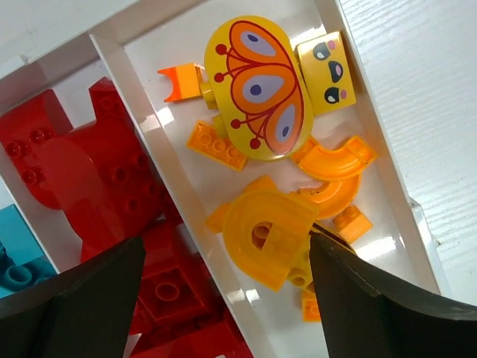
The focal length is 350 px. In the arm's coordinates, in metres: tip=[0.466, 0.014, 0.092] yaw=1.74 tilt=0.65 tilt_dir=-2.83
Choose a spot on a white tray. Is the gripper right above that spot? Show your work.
White tray: pixel (155, 34)
Where the gripper would land: (233, 225)
Error right in the image ≈ -0.043 m
Error up in the image ≈ 0.094 m
Image right, in the arm's axes = (cos(yaw), sin(yaw)) = (cos(1.74), sin(1.74)) = (-0.168, 0.986)
Image up, in the arm's axes = (-sin(yaw), cos(yaw)) = (-0.986, -0.168)
Move = error right · image right + error up · image up = -0.043 · (-0.168, 0.986) + 0.094 · (-0.986, -0.168) = (-0.085, -0.058) m
Goal = tip + move = (0.466, 0.014) + (-0.085, -0.058) = (0.381, -0.044) m
Distance to move = √((-0.085)² + (-0.058)²) = 0.103 m
Lined up (within 0.02 m)? 0.103 ≥ 0.02, so no
